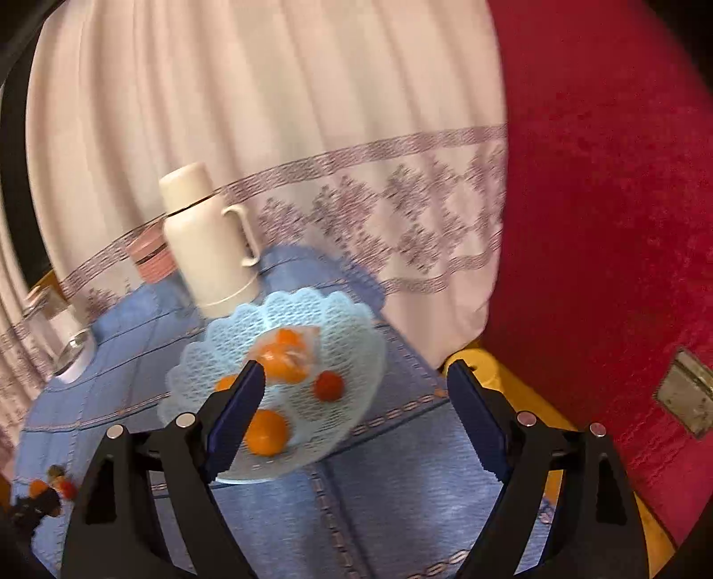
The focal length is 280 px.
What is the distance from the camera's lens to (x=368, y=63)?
0.483 metres

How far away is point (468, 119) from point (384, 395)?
0.773 m

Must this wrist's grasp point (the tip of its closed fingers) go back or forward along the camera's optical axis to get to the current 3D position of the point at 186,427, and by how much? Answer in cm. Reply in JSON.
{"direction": "back", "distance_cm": 6.4}

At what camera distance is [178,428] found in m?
0.064

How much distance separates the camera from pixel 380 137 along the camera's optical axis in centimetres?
59.2

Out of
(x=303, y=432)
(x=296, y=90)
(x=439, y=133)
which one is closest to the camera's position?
(x=303, y=432)

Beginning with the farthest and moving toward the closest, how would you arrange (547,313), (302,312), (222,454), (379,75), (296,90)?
(547,313)
(379,75)
(296,90)
(302,312)
(222,454)

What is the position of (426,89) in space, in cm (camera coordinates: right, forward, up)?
(19.1, 55.8, 53.2)

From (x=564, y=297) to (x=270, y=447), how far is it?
87.1 cm

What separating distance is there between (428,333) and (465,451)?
75.4cm

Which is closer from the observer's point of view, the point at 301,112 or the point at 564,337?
the point at 301,112

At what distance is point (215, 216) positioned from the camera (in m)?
0.357

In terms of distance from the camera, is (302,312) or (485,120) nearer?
(302,312)

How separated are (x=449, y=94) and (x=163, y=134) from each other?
723 millimetres

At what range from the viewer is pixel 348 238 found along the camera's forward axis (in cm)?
61.0

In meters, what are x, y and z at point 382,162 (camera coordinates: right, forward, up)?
(0.071, 0.626, 0.320)

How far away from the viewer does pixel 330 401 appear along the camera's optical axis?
0.226 metres

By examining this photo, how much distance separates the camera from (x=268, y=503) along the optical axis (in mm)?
154

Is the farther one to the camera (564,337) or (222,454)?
(564,337)

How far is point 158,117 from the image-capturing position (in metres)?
0.378

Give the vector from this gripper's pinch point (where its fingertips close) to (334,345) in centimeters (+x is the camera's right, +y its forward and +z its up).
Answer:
(-2.0, 14.3, -1.8)

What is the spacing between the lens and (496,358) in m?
1.014

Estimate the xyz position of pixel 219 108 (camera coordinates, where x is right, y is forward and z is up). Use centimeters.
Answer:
(-28.7, 43.9, 39.1)

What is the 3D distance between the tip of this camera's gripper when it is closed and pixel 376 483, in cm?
10.6

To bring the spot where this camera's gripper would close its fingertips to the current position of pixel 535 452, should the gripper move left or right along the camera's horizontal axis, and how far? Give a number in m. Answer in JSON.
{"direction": "right", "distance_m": 0.049}

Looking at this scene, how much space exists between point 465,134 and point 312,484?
2.754 ft

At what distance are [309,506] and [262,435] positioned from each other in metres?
0.065
